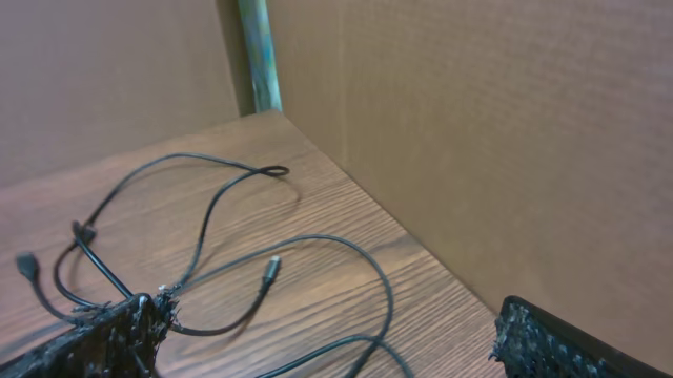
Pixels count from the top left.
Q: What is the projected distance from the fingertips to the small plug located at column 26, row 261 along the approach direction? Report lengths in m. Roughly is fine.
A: The remaining forward travel before the fingers are even with the small plug located at column 26, row 261 is 0.23m.
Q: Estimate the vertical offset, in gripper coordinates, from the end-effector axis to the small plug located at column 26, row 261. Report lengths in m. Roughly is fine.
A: The up/down offset of the small plug located at column 26, row 261 from the tool axis, in the gripper frame, is 0.16m down.
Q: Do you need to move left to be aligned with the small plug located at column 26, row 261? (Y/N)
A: Y
